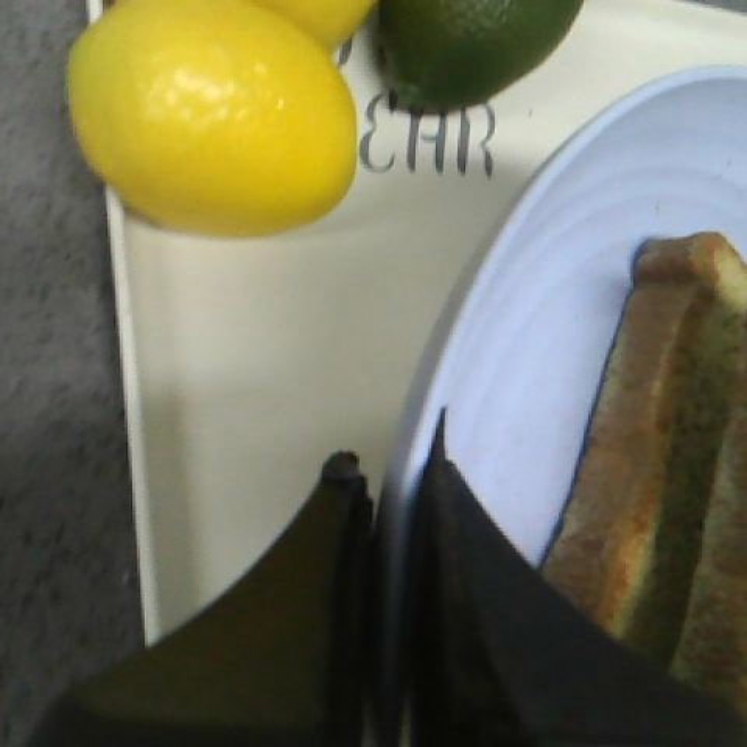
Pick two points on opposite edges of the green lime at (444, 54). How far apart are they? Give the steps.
Actual span ~ 5.4 cm
Edges: (383, 54), (548, 54)
Span in the image = 548 - 383 = 165 px
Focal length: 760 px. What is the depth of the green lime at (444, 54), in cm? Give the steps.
Distance from the camera = focal length * actual span / span in the image = 760 * 5.4 / 165 = 24.9 cm
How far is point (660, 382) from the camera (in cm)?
16.1
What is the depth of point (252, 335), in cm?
22.2
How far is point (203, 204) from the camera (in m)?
0.19
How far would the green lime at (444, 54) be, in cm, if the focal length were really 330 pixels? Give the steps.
Distance from the camera = focal length * actual span / span in the image = 330 * 5.4 / 165 = 10.8 cm
